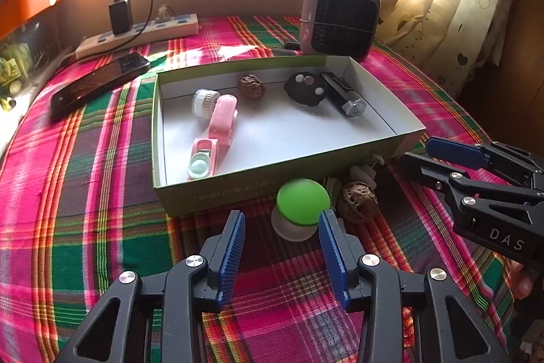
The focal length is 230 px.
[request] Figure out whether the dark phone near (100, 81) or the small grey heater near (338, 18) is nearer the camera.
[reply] The dark phone.
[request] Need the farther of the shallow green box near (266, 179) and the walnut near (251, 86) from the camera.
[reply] The walnut sits farther back.
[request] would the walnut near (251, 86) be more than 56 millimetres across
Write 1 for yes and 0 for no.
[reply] 0
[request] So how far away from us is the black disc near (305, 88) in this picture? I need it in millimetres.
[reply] It's roughly 241 millimetres from the lens.
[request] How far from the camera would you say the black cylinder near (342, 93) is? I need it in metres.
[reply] The camera is 0.242 metres from the black cylinder near (342, 93).
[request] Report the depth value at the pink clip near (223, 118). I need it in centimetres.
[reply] Close to 18.5 centimetres.
